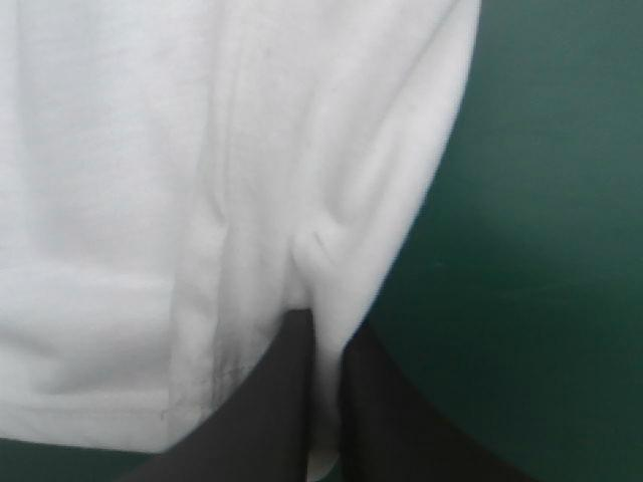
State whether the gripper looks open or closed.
Closed, pinching fabric
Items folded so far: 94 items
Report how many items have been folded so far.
94 items
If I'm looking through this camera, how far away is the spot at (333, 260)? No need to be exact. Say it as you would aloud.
Four inches
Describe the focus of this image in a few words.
Soft and blurry
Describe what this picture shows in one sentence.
A close-up of white fabric pinched between dark gripper fingers, with a dark green surface behind it.
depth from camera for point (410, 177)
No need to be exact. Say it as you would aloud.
Four inches
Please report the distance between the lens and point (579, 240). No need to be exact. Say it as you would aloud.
Four inches
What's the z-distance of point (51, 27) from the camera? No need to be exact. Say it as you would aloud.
Four inches
